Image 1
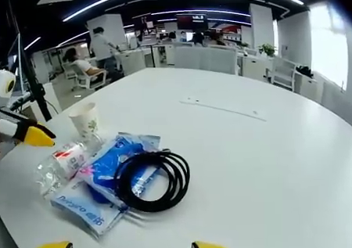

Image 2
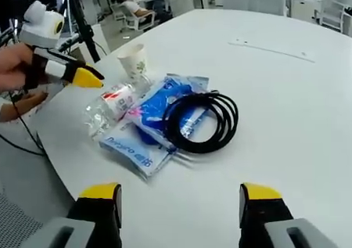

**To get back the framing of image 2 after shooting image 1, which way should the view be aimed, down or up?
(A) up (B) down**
(B) down

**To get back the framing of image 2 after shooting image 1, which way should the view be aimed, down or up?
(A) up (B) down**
(B) down

